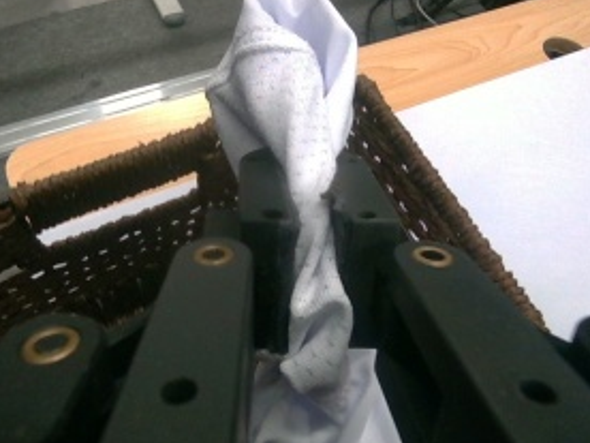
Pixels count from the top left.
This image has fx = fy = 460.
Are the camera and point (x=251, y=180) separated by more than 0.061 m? yes
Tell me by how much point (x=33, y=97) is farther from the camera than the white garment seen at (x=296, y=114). 1.058 m
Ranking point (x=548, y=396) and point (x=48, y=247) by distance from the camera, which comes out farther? point (x=48, y=247)
